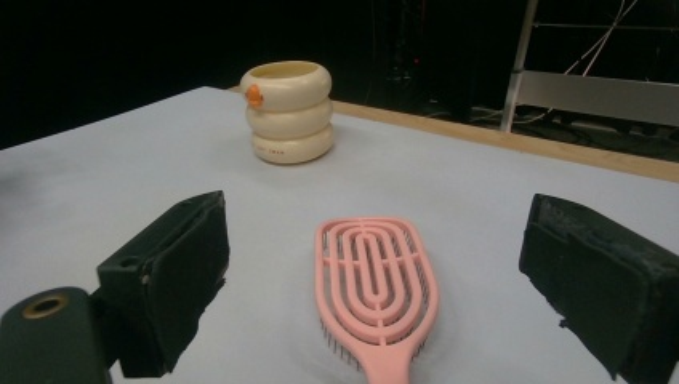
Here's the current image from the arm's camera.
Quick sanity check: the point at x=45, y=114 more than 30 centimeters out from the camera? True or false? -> true
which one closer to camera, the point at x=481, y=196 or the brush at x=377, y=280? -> the brush at x=377, y=280
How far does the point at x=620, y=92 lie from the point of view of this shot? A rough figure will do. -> 133 centimeters
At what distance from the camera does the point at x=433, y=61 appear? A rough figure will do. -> 193 centimeters
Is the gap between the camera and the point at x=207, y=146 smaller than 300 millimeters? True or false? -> false
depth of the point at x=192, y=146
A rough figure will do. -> 47 centimeters
